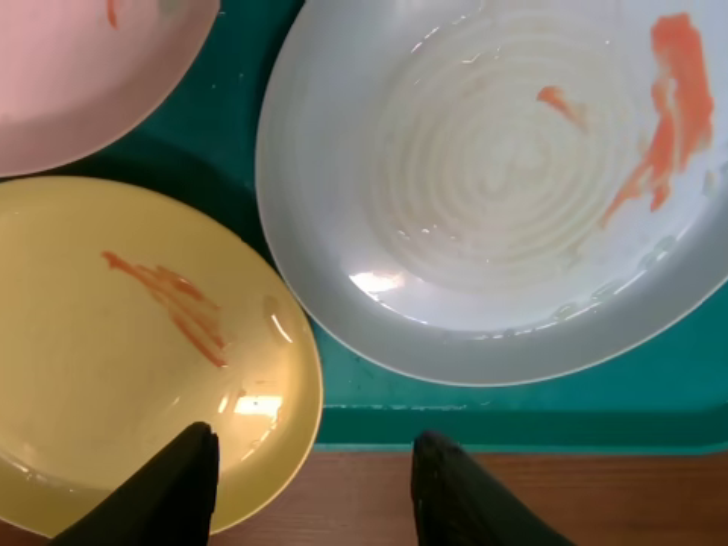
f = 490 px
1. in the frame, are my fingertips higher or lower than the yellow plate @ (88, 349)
In the frame, the fingertips appear lower than the yellow plate @ (88, 349).
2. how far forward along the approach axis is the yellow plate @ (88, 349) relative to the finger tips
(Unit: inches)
Still 4.4 in.
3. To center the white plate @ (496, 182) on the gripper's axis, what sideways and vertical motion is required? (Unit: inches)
To line the gripper up with the white plate @ (496, 182) in its own frame, it should move 2.7 in right and 0.8 in up.
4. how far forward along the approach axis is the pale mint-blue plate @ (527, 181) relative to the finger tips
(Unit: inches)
Still 4.4 in.
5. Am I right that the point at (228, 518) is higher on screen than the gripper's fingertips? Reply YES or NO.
NO.
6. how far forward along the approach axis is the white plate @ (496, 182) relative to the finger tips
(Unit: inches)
Still 4.4 in.
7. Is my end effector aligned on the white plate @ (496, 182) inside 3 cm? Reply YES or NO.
NO
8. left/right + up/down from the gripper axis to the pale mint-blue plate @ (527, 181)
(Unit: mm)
Move the gripper 80 mm right and 22 mm up.
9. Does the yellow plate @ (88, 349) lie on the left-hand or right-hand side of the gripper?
I'd say left.
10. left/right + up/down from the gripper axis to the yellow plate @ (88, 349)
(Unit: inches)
Aligning the claw with the yellow plate @ (88, 349) in the end effector's frame takes 4.0 in left and 2.2 in down.
